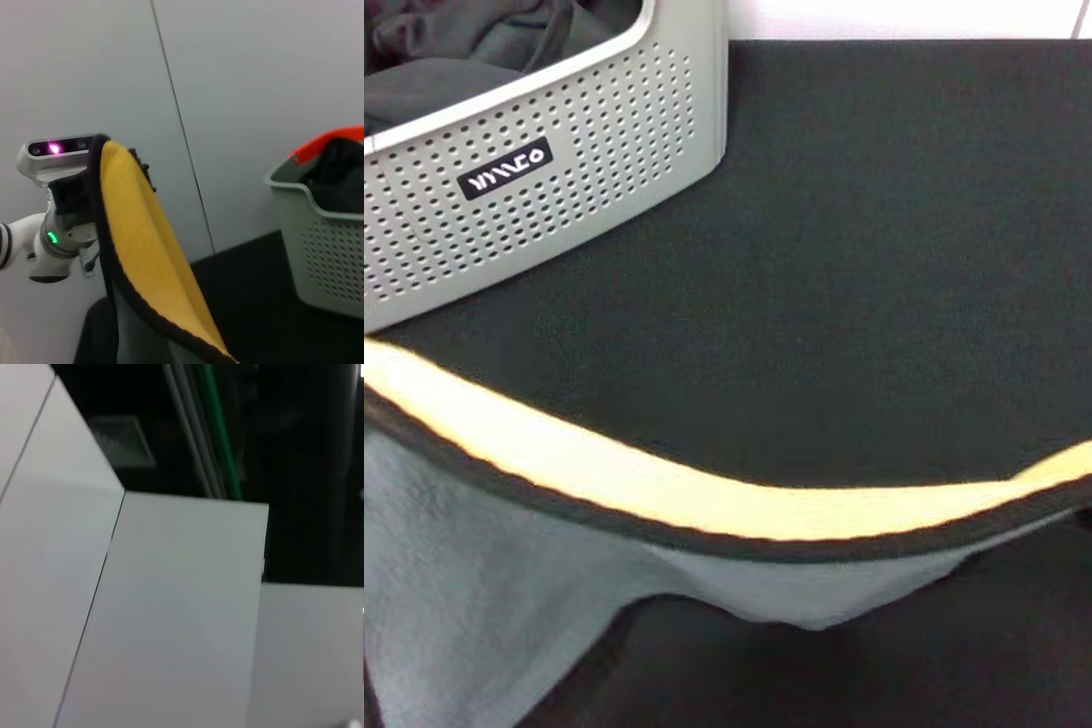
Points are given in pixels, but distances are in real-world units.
Quick check: how far is the spot at column 43, row 340 from the spot at column 354, row 190?
Answer: ~62.8 cm
hey which is further back, the spot at column 210, row 60 or the spot at column 354, row 190
Answer: the spot at column 210, row 60
From the viewpoint of this shot, is the spot at column 246, row 262 under 40 cm away? Yes or no?
Answer: no
The spot at column 234, row 170 — depth?
Answer: ~88.9 cm
Tell me the distance from the viewpoint to the spot at column 43, row 340.
Answer: ~86.9 cm
Guess how far the spot at column 52, row 16 is from the lens.
Answer: ~74.6 cm
Work out how far the spot at column 210, row 65 is from the spot at column 210, row 60.
Answer: ~0.8 cm
